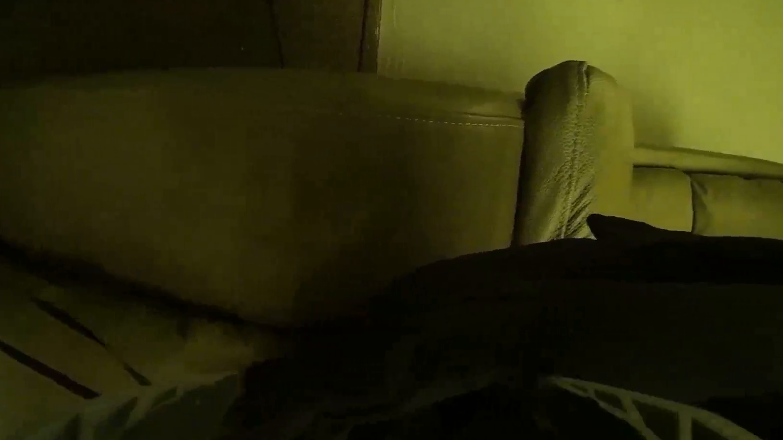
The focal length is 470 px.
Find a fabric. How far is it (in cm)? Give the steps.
Pixel: (265, 196)
Edge pixels: (232, 314), (247, 69)
Size in the image = sqrt((247 - 232)^2 + (314 - 69)^2) = 245 px
True size: about 13.4 cm
Distance from the camera = focal length * true size / size in the image = 470 * 13.4 / 245 = 25.7 cm
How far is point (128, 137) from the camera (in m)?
0.26
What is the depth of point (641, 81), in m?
1.12
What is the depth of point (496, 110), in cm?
24.9
